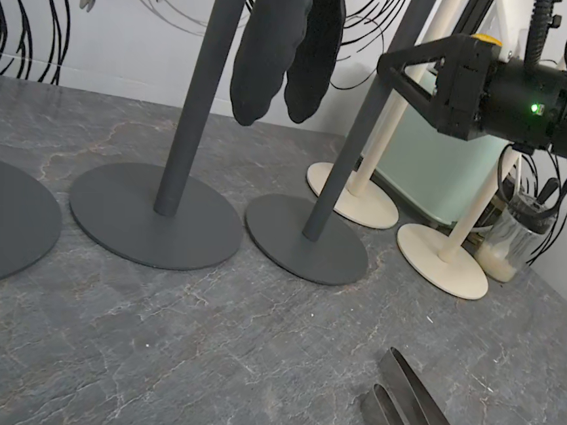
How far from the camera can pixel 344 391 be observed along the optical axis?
0.33 m

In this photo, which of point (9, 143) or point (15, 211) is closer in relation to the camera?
point (15, 211)

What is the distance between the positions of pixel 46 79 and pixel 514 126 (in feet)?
1.66

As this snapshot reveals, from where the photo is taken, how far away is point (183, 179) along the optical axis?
0.40 metres

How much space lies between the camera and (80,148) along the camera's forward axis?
1.501 feet

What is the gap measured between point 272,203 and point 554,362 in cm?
38.1

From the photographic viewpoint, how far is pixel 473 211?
0.51 m

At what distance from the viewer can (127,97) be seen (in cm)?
61.8

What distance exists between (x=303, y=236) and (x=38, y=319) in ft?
0.82

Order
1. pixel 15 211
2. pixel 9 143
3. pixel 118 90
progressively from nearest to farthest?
pixel 15 211 < pixel 9 143 < pixel 118 90

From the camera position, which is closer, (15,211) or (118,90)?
(15,211)

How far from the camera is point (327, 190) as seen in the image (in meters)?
0.45

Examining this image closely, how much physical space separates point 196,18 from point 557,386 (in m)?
0.60

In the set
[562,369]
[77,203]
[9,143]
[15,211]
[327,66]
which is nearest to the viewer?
[327,66]

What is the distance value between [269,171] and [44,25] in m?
0.27

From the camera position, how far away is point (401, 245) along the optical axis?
0.54 metres

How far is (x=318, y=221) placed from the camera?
1.531ft

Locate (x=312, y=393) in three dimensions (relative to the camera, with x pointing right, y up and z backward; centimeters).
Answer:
(2.3, -12.6, -31.9)

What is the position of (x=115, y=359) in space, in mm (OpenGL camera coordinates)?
(-100, -86, -292)

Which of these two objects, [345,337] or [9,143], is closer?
[345,337]

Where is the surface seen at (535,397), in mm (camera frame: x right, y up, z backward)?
(261, -180, -403)

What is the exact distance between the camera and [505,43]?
1.044 ft

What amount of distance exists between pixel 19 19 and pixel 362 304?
0.44 metres
